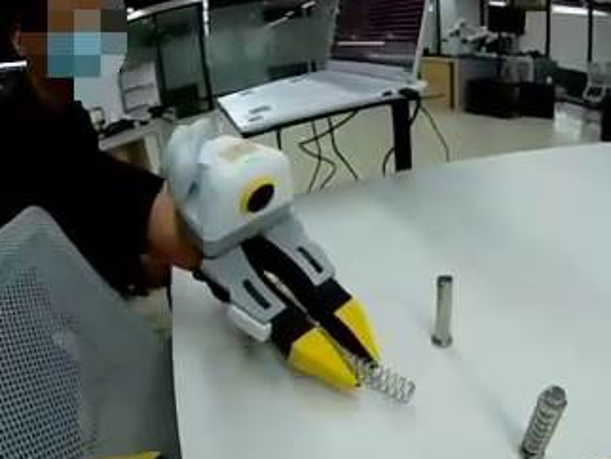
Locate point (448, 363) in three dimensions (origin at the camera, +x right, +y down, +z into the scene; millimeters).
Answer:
(103, 96, 267)

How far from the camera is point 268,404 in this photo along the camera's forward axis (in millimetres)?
261

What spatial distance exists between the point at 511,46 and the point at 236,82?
3832 millimetres

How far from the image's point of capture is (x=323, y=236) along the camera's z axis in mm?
477

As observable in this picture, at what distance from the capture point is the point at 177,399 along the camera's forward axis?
0.280m

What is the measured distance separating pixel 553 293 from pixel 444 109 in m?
4.893

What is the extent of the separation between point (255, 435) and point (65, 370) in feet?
0.445

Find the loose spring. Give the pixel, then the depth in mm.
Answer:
(391, 380), 252 mm

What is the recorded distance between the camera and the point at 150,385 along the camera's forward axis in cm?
29.8

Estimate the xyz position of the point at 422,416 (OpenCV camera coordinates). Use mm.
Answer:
(73, 119, 229)

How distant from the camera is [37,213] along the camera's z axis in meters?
0.259

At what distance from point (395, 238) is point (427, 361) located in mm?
197

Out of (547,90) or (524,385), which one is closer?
(524,385)

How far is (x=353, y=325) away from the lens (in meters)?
0.265

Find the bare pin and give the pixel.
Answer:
[444,313]

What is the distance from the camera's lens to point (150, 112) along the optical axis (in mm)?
2116

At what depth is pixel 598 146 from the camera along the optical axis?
72.3cm

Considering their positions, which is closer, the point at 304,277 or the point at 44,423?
the point at 44,423

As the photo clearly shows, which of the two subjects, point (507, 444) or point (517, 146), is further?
point (517, 146)
